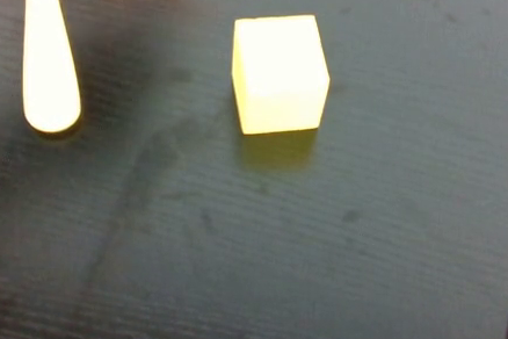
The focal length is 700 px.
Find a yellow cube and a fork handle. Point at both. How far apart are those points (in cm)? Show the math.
Yellow cube: pixel (278, 67), depth: about 29.3 cm
Fork handle: pixel (52, 108), depth: about 30.2 cm
Offset in the image plane: about 9.8 cm
Depth offset = 30.2 - 29.3 = 0.9 cm
Total distance = sqrt(offset in the image plane^2 + depth offset^2) = sqrt(9.8^2 + 0.9^2) = 9.8 cm
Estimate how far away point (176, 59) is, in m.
0.335
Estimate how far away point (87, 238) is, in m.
0.284
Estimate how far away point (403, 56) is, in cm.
35.3
